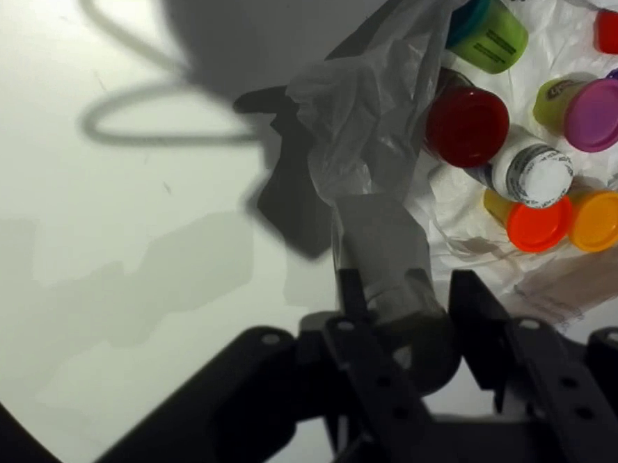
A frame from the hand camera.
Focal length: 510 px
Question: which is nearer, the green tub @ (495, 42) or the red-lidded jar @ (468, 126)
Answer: red-lidded jar

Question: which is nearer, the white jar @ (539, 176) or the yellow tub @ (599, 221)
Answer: white jar

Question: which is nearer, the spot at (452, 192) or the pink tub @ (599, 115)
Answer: pink tub @ (599, 115)

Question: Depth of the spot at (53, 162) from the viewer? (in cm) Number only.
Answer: 35.1

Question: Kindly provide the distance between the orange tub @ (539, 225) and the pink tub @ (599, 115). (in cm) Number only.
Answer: 8.7

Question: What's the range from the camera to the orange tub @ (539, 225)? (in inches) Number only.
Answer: 15.1

